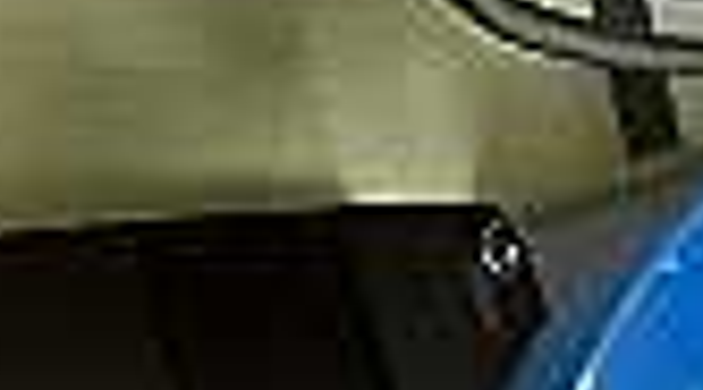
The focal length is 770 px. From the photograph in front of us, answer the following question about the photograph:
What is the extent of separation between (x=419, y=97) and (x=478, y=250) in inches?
18.63

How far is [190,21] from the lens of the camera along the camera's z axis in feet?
3.167

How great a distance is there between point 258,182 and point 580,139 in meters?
0.685

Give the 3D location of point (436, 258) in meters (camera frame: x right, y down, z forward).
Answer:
(0.079, 0.060, 0.713)

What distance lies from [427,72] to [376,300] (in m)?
0.614

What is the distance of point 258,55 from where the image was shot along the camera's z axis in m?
1.009

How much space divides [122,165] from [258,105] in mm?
200

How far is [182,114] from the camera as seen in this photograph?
0.928 m

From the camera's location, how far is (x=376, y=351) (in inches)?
25.25

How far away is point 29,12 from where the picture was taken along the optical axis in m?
0.857

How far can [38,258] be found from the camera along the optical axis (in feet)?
1.669

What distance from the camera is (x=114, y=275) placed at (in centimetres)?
52.9

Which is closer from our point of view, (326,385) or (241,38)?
(326,385)

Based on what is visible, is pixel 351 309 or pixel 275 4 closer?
pixel 351 309

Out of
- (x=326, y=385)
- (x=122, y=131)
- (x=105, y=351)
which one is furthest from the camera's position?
(x=122, y=131)

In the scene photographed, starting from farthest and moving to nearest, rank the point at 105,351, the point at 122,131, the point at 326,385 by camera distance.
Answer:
the point at 122,131, the point at 326,385, the point at 105,351

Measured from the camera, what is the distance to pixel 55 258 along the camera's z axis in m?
0.514

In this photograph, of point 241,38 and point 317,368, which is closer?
point 317,368

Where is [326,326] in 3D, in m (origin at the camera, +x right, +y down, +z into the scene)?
(-0.022, 0.113, 0.652)

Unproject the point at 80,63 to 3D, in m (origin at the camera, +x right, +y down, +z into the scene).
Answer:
(-0.299, -0.144, 0.874)

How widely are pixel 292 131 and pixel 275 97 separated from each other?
4.8 cm

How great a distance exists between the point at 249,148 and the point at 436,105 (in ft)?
1.134

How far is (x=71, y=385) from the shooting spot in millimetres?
490
